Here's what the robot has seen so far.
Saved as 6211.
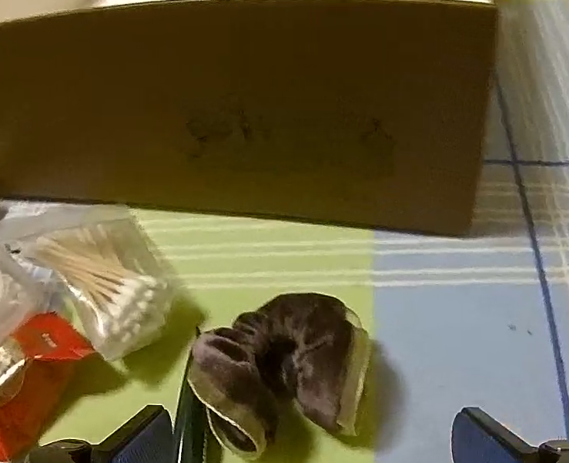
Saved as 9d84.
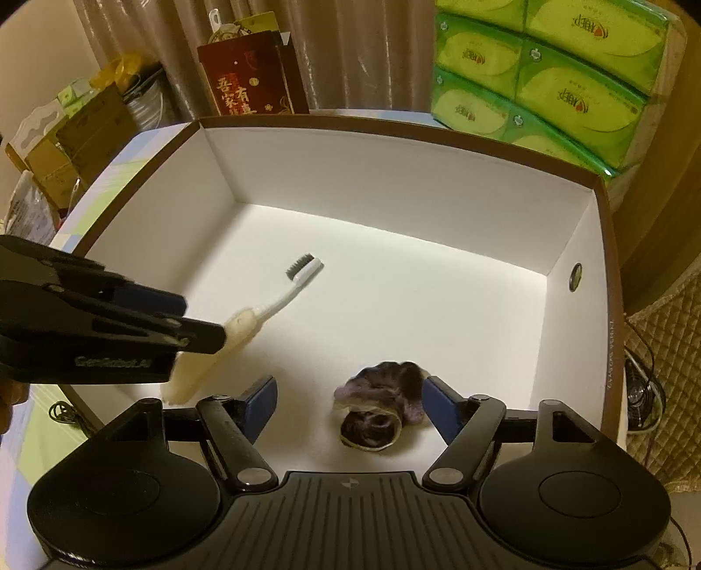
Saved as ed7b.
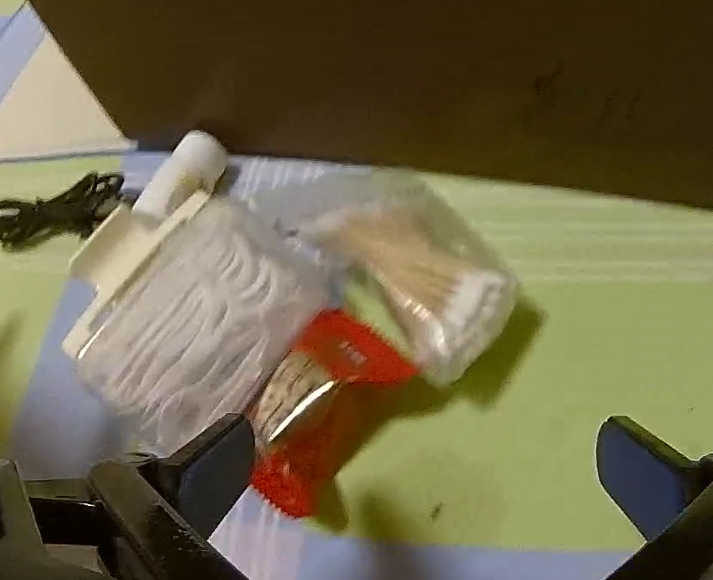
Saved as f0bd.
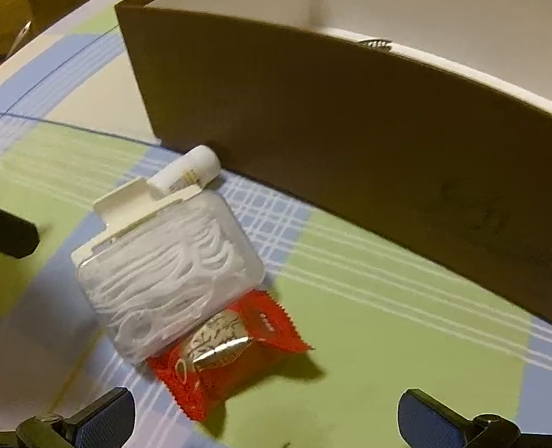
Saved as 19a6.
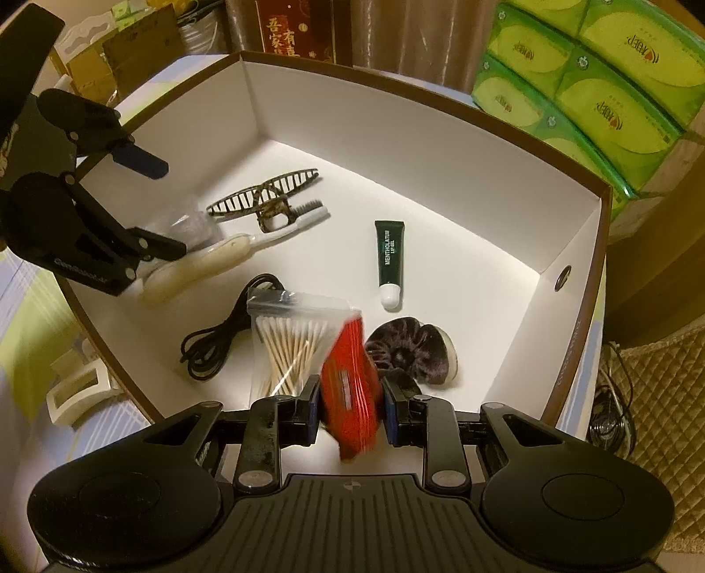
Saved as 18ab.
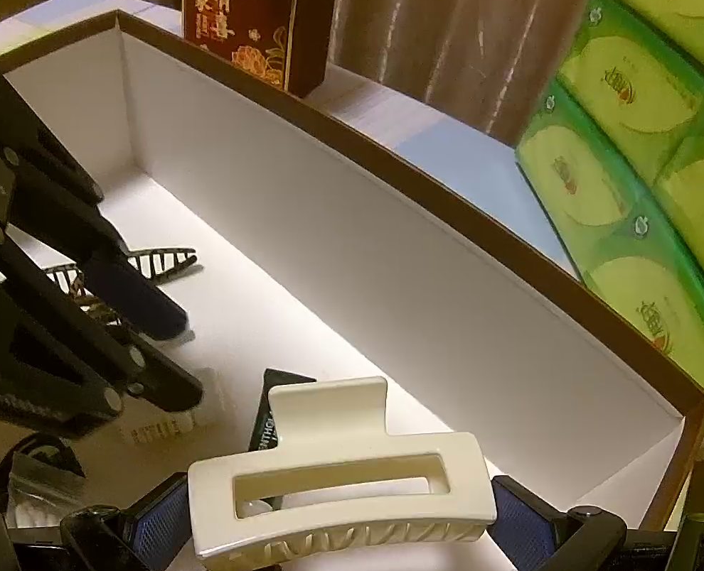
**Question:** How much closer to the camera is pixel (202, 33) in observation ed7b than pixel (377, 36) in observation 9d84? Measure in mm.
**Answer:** 757

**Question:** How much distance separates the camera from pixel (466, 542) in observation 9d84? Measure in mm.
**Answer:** 39

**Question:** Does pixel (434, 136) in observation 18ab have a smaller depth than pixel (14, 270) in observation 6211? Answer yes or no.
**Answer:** no

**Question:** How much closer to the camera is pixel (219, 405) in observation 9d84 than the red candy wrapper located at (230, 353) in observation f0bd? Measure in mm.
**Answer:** 114

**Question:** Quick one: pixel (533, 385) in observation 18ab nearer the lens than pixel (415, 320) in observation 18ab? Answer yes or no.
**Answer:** yes

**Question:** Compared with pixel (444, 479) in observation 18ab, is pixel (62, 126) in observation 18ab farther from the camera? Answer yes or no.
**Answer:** yes

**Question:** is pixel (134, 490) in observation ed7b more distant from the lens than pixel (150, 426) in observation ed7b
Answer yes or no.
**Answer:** no

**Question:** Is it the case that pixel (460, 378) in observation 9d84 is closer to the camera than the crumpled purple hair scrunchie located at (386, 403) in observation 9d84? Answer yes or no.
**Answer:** no

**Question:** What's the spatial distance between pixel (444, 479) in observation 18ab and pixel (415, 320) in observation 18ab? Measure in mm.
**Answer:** 124

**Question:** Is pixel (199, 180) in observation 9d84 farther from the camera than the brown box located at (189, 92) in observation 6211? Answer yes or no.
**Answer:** yes

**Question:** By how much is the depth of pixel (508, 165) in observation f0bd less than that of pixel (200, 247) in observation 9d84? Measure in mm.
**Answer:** 144

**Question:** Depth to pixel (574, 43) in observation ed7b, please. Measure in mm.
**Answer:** 195

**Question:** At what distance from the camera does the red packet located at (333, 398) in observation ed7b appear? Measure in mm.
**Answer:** 217

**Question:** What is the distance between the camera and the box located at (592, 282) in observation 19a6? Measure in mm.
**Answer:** 144

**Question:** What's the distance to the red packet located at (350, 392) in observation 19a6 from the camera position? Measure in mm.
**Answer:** 114

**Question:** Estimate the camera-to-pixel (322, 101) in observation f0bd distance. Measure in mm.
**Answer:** 231

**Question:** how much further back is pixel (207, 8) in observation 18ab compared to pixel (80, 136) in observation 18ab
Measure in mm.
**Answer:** 83

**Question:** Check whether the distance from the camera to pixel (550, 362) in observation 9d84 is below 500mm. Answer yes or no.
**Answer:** yes

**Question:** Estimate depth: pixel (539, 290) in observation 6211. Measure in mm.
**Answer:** 253

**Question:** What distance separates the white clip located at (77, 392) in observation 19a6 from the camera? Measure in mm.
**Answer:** 216

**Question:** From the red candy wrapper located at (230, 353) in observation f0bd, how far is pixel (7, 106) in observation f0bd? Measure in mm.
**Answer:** 445

